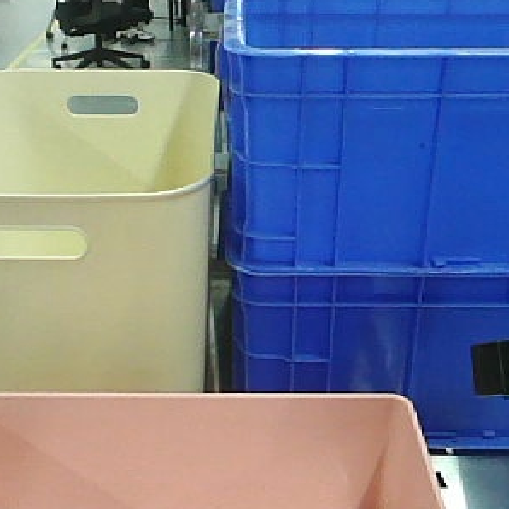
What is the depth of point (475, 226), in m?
0.603
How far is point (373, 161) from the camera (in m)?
0.582
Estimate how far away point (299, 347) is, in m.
0.652
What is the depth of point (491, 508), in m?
0.635
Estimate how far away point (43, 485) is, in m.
0.611
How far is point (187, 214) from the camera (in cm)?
58.6
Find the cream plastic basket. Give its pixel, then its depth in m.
(33, 236), 0.947 m
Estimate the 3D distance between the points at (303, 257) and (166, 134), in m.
0.351
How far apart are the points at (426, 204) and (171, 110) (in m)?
0.390
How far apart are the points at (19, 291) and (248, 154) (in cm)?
18.9
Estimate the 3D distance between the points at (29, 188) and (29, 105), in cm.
9.1
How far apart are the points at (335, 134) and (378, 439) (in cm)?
21.5
